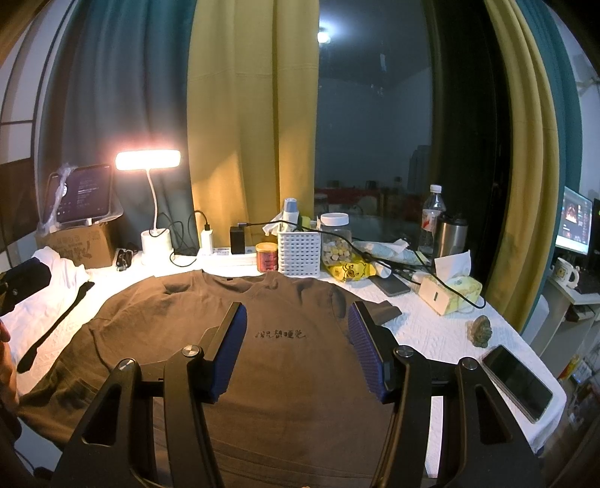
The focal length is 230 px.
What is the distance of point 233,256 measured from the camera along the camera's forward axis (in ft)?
1.908

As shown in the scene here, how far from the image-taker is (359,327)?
9.7 cm

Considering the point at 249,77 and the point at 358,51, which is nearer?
the point at 249,77

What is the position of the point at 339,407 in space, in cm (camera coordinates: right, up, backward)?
(5.0, -19.2, -22.2)

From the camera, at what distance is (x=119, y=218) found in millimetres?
555

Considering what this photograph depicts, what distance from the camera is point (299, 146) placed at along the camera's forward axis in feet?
1.597

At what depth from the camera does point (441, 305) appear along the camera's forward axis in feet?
1.222

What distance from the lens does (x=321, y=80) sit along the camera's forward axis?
66.0 cm

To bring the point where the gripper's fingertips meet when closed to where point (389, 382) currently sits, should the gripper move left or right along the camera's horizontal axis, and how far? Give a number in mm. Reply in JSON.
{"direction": "right", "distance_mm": 29}

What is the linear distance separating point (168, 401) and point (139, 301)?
40.3cm

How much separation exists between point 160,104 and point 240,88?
0.215 metres

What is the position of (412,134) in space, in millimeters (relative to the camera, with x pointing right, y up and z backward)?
(495, 473, -824)

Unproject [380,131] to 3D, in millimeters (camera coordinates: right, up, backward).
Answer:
(321, 437, -780)

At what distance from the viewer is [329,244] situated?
523 millimetres

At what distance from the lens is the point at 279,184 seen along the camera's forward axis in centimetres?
60.7

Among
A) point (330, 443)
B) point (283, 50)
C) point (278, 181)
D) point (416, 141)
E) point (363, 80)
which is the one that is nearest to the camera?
point (330, 443)

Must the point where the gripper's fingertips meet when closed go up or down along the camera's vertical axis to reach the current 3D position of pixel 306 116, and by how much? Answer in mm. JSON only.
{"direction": "up", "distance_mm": 317}

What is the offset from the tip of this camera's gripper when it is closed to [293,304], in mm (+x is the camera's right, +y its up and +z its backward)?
(-9, -74, -295)

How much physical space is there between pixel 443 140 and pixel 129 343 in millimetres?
1210

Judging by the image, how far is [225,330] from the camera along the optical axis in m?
0.090

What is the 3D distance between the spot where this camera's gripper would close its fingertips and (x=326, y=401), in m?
0.186

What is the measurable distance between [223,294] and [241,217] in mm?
225

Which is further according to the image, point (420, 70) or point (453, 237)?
point (420, 70)

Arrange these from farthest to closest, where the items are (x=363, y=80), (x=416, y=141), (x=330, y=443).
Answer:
(x=416, y=141) → (x=363, y=80) → (x=330, y=443)

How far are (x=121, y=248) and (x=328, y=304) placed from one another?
66.5 cm

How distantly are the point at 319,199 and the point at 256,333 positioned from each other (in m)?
0.555

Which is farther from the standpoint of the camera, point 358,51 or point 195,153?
point 358,51
